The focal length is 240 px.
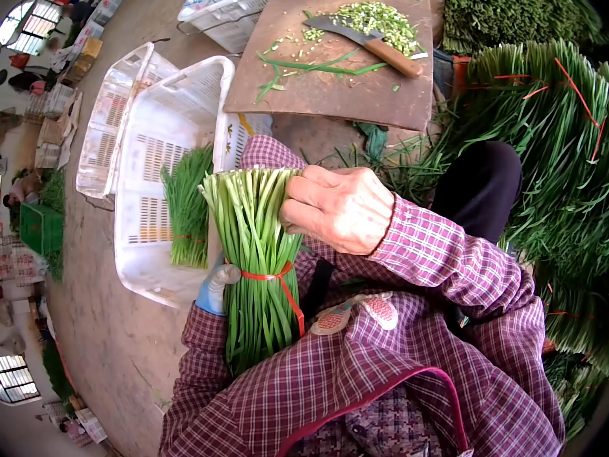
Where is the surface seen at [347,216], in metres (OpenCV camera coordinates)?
(0.035, -0.009, 0.195)

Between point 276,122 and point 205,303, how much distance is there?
706mm

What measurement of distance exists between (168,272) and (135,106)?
612 mm

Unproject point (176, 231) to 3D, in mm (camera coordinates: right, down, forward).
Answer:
(-496, 15, 846)

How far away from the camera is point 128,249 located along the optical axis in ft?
2.143

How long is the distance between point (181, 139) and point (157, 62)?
37.6cm

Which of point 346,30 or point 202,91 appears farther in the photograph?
point 202,91

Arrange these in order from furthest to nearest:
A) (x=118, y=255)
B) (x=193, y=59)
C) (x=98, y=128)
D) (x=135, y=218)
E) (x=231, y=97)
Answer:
(x=193, y=59) → (x=98, y=128) → (x=135, y=218) → (x=118, y=255) → (x=231, y=97)

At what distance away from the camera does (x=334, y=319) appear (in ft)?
0.874

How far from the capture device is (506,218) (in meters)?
0.292

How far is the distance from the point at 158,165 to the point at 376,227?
874 mm

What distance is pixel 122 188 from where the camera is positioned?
640 millimetres

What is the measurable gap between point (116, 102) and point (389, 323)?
1.462 m

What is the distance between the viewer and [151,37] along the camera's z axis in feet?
3.706

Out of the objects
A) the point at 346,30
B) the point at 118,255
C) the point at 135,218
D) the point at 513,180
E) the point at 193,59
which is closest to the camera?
the point at 513,180

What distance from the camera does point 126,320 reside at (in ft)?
3.717

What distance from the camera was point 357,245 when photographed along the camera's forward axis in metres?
0.209

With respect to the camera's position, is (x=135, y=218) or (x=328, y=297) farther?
(x=135, y=218)

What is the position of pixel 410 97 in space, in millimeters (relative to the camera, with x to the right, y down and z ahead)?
(180, -216, 333)

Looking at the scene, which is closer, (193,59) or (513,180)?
(513,180)

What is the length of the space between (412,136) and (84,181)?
4.725ft

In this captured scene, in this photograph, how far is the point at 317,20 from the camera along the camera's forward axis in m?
0.379

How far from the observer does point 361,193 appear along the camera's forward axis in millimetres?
198
